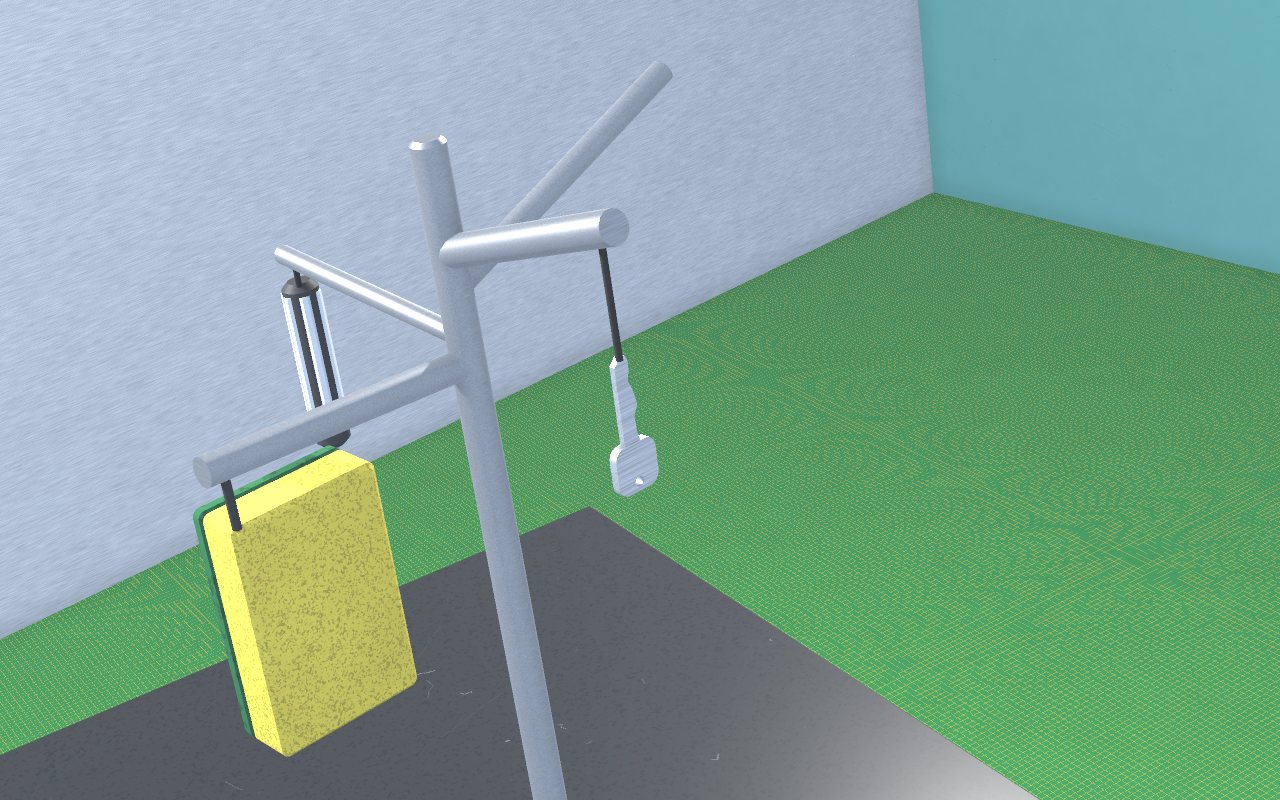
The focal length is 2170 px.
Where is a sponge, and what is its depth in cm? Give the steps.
Location: (307, 598)
Edge pixels: (277, 470), (341, 726)
Span in the image = √((341 - 277)² + (726 - 470)²) = 264 px
Real span ≈ 10.3 cm
Depth = focal length · real span / span in the image = 2170 · 10.3 / 264 = 84.7 cm
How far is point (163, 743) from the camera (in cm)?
124.6
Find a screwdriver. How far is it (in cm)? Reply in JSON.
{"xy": [313, 348], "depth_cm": 92.0}
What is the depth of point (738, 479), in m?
3.313
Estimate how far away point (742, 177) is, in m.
3.936
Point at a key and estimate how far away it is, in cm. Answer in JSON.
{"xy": [632, 446], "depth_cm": 77.5}
